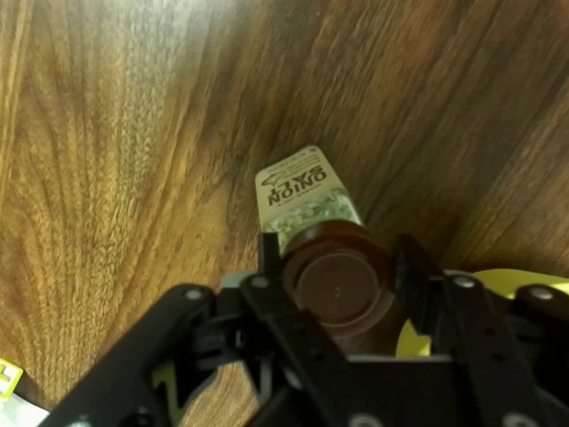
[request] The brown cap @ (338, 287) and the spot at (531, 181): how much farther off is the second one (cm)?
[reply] 12.1 cm.
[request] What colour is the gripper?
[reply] Black
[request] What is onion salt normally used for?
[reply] It is used to season food.
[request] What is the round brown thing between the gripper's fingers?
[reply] Cap
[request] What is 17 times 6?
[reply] 17 times 6 is 102.
